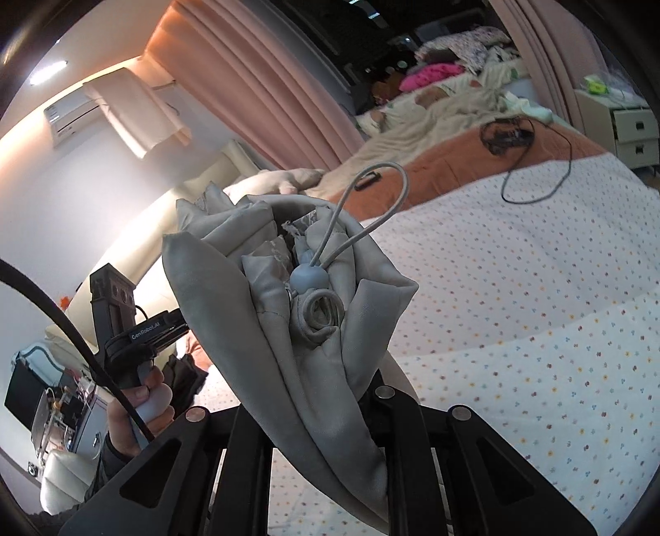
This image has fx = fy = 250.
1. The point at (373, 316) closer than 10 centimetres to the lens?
Yes
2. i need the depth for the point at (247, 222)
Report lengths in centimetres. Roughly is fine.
10 centimetres
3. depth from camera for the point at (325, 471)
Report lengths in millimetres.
67 millimetres
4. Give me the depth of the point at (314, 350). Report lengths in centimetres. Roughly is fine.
8 centimetres
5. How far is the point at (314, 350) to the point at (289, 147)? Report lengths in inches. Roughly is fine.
69 inches
